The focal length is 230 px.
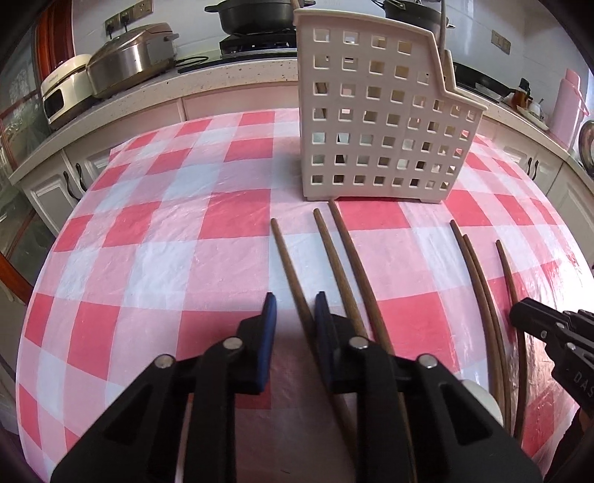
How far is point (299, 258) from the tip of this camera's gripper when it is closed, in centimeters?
3.5

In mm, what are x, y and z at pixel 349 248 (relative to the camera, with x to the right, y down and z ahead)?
(36, 2, 155)

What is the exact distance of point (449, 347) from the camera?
10.8cm

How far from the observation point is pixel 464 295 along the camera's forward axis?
12.9 cm

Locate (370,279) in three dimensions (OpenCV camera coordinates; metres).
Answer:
(0.048, 0.022, 0.142)

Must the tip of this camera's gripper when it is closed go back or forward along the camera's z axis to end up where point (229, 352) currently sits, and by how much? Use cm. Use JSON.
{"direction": "back", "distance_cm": 5.9}

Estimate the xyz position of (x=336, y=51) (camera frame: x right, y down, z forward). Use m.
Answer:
(0.023, -0.111, 0.096)

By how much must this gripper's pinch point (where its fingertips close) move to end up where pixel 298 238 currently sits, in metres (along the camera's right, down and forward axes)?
(0.002, -0.039, 0.034)

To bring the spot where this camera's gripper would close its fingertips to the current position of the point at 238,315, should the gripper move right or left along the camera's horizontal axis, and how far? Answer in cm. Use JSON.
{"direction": "left", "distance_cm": 3.3}

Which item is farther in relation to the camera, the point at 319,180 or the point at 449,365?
the point at 319,180

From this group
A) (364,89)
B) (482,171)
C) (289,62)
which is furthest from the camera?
(289,62)

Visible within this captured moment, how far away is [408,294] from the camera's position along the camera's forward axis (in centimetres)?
13.4

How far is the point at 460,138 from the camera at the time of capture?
0.438 feet

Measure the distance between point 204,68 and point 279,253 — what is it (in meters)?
0.383

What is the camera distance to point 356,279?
14.1cm

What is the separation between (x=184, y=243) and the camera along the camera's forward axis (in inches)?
6.43

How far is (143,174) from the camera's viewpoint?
0.239m

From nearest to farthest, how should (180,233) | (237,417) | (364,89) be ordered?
(237,417) → (364,89) → (180,233)

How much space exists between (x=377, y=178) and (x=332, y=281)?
9.3cm

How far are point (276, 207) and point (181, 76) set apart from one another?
318 millimetres

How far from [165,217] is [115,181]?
15.7 cm

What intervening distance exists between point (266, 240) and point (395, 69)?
0.147m

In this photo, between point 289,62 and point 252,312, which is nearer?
point 252,312

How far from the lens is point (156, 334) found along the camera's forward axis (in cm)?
11.6

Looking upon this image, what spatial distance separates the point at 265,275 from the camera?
0.475ft

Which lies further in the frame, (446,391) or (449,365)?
(449,365)

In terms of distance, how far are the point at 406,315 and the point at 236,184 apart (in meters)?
0.181
